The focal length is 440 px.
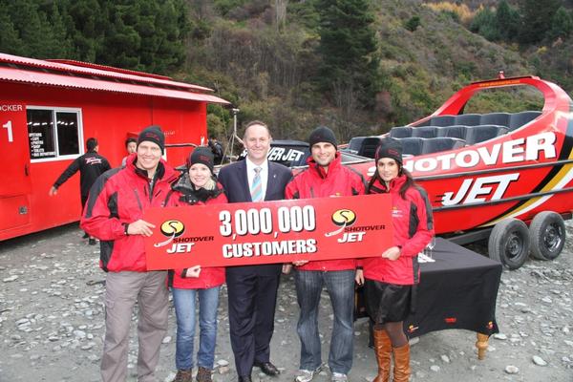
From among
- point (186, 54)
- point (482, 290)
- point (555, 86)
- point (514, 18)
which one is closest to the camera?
point (482, 290)

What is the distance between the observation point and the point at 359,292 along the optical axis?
392cm

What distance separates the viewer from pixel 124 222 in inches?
118

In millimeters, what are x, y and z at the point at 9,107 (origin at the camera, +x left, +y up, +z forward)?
(4598, 1385, 7371)

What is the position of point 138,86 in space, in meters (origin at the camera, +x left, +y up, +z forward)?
(3.51, 2.49, 10.59)

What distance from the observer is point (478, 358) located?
12.9 ft

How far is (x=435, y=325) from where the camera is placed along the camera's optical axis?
12.3 feet

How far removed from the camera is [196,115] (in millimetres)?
13555

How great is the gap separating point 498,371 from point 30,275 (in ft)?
19.1

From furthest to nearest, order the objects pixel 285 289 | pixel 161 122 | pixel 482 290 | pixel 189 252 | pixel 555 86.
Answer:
pixel 161 122
pixel 555 86
pixel 285 289
pixel 482 290
pixel 189 252

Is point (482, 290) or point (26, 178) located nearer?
point (482, 290)

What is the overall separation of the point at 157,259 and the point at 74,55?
17.8 m

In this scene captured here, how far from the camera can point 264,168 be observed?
3.36 m

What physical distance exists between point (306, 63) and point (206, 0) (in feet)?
32.1

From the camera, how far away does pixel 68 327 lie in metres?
4.57

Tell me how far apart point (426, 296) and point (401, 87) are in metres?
30.4

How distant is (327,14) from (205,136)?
18.2m

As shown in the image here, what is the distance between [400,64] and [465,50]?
13.4 m

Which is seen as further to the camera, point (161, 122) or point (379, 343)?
point (161, 122)

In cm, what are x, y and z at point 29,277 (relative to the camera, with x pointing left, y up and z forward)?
(350, -118, 605)

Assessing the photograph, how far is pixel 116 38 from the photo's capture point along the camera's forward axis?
20312 mm

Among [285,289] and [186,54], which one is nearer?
[285,289]

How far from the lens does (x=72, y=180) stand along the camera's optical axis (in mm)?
8797
